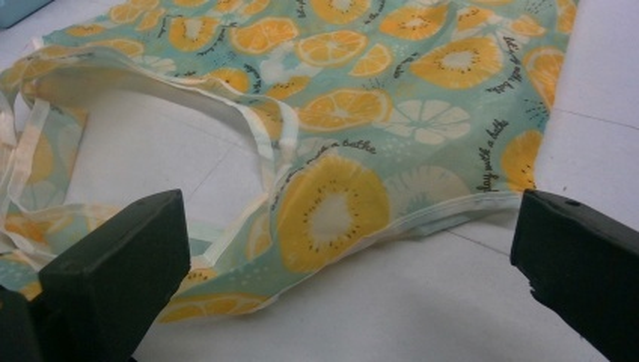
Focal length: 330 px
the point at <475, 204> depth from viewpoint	13.6 cm
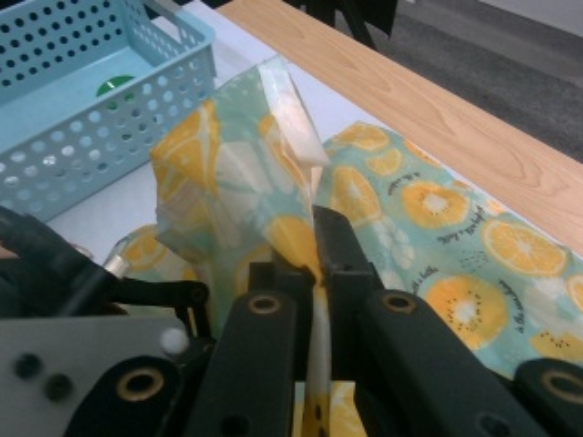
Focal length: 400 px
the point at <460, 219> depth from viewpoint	28.3 cm
